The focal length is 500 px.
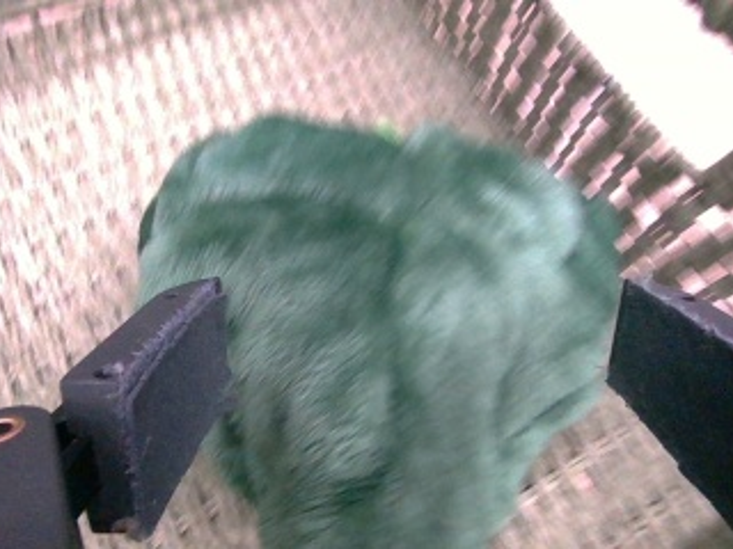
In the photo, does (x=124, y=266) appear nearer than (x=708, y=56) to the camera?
Yes

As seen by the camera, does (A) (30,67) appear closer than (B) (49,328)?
No

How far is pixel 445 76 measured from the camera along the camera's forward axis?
246mm

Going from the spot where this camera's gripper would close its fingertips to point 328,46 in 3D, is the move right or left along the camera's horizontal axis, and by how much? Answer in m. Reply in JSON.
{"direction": "left", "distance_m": 0.031}

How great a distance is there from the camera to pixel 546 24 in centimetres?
18.3

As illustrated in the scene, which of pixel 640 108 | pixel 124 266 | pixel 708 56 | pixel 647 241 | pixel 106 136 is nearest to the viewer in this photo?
pixel 640 108

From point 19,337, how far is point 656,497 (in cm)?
25.2

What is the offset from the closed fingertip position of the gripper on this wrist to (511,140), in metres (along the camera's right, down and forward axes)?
(0.055, -0.069, 0.116)

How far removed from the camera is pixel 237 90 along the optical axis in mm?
238

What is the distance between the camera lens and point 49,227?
0.211m

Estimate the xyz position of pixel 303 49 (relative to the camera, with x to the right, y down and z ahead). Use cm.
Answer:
(-3.1, -11.3, 24.8)

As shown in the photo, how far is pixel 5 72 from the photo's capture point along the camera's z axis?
237mm

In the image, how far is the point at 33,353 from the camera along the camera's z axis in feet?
0.631

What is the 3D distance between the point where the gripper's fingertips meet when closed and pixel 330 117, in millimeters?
149

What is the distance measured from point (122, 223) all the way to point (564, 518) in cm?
21.2

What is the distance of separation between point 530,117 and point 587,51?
0.043 metres

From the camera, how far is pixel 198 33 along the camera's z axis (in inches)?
9.81

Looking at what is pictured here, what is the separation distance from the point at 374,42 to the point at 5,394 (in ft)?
0.736

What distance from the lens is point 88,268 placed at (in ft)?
0.673

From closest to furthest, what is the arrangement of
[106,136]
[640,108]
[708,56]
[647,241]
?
1. [640,108]
2. [647,241]
3. [106,136]
4. [708,56]

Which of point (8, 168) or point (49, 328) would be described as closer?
point (49, 328)

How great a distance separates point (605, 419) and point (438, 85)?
169 mm

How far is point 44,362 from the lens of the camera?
19.1 centimetres

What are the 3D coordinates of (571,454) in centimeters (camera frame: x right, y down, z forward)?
(7.9, 6.9, 18.8)

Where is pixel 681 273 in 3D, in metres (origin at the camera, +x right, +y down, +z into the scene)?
(0.114, 0.000, 0.177)

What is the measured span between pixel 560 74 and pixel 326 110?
0.344 ft
